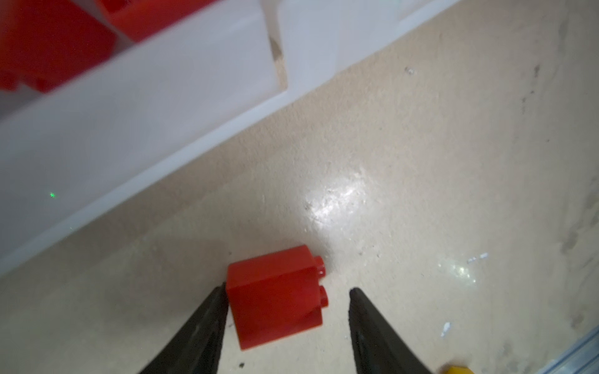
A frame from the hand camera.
width of the red lego at (277, 298) in scene - 38 millimetres.
the red lego at (277, 298) distance from lens - 90 millimetres.
